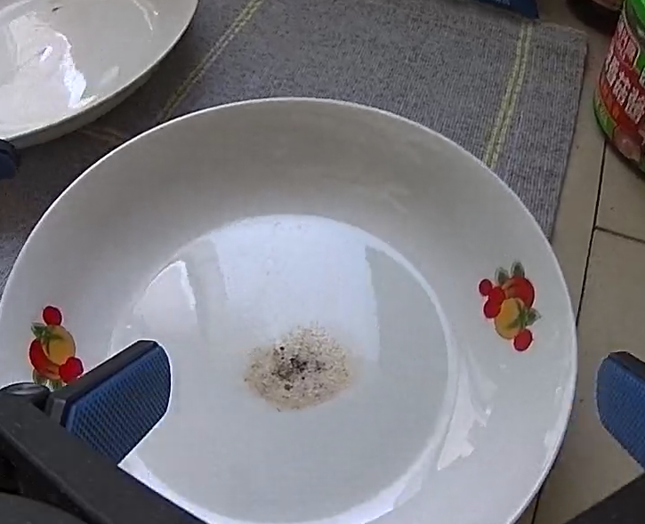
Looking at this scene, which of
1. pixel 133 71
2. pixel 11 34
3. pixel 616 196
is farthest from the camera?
pixel 11 34

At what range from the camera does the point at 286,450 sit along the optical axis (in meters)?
0.205

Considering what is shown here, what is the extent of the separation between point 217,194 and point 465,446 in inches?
4.98

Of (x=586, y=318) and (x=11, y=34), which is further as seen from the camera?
(x=11, y=34)

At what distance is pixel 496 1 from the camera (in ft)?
1.063

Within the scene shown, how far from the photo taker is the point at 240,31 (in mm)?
326

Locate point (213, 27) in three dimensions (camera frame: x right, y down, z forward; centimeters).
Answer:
(-5.9, -12.1, 32.9)

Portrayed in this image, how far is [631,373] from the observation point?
0.115m

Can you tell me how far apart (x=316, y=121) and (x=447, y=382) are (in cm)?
10.2

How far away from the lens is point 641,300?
23.9 cm

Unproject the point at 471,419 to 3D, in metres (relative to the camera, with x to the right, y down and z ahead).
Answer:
(0.045, 0.049, 0.198)

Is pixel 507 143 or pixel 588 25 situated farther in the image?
pixel 588 25

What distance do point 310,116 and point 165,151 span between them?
0.180ft

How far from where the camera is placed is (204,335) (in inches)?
8.98

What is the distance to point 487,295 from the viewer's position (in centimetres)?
21.3

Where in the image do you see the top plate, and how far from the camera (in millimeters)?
(408, 212), 234 millimeters

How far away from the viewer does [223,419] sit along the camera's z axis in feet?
0.695

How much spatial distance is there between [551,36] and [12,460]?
12.51 inches
